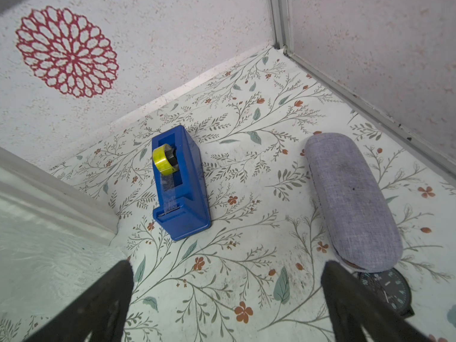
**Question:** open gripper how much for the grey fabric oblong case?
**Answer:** 6.3 centimeters, roughly.

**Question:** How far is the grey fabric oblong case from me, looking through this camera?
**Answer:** The camera is 20.1 centimeters from the grey fabric oblong case.

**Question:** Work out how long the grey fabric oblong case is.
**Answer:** About 15.3 centimeters, I think.

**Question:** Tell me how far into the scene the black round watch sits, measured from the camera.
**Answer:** I'd estimate 18.1 centimeters.

